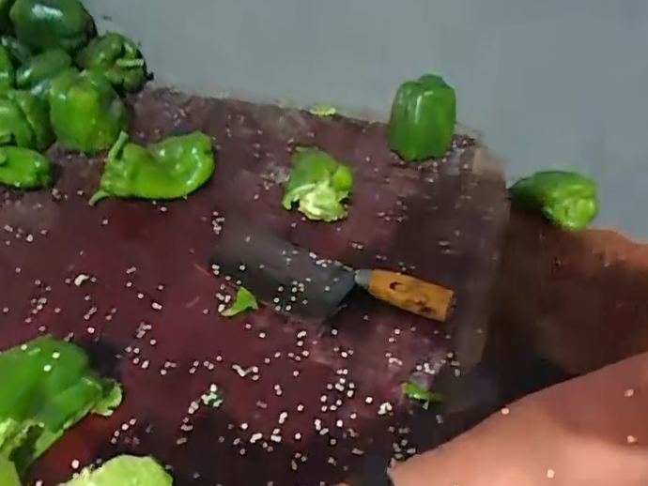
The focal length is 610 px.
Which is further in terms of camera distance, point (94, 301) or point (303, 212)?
point (303, 212)

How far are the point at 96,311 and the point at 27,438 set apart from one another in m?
0.160

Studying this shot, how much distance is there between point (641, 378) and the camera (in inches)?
12.70

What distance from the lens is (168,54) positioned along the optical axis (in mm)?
878

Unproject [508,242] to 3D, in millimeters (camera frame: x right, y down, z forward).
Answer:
(194, 0, 644)

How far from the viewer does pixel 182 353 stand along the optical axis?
1.820 ft

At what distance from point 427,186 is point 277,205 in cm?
17.6

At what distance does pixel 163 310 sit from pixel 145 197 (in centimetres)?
15.6

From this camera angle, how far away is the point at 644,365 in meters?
0.328

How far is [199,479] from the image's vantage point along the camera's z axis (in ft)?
1.528

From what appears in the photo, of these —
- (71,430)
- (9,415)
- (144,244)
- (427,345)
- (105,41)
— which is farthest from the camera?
(105,41)

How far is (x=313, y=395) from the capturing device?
52.4cm

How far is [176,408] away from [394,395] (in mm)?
186

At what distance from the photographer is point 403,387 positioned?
52.3 centimetres

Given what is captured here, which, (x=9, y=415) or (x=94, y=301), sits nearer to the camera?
(x=9, y=415)

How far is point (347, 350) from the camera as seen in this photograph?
55.6 cm

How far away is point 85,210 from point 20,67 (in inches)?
11.11

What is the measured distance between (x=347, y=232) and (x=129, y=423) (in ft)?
1.009

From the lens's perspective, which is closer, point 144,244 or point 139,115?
point 144,244

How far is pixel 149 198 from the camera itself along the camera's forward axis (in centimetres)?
69.2

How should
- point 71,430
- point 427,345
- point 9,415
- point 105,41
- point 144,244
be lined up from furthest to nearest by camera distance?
1. point 105,41
2. point 144,244
3. point 427,345
4. point 71,430
5. point 9,415

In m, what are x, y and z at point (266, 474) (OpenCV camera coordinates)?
(-0.044, 0.178, 0.470)

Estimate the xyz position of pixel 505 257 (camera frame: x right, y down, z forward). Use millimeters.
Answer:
(196, 16, 660)
